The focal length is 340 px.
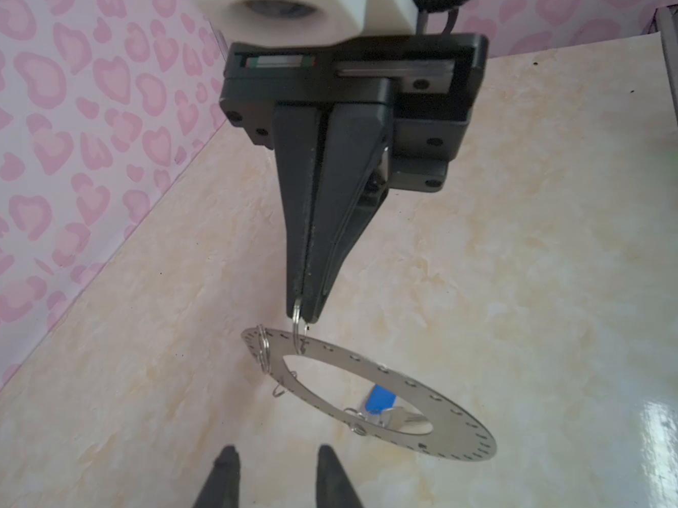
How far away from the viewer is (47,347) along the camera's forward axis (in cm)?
43.0

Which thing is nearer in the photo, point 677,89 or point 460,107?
point 460,107

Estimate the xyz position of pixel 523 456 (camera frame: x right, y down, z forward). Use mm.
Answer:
(125, 134, 264)

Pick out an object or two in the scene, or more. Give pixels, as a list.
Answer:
- keyring (459, 435)
- blue tag (380, 400)

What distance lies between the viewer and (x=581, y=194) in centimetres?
40.7

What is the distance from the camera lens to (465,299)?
35.3 cm

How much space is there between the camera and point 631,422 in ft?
0.883

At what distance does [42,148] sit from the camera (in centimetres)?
45.5

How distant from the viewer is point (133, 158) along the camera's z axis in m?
0.594

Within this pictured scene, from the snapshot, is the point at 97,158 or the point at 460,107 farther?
the point at 97,158

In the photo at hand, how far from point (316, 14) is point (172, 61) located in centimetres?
73.9

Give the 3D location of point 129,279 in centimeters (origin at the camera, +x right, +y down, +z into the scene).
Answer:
(-33.0, 3.7, 48.6)

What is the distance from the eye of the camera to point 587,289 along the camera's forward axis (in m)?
0.337

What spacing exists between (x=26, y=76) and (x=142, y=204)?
0.820 feet

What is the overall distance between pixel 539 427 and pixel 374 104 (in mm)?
257

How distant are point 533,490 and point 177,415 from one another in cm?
30.5

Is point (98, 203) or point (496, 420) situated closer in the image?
point (496, 420)

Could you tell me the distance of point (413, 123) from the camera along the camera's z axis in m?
0.148
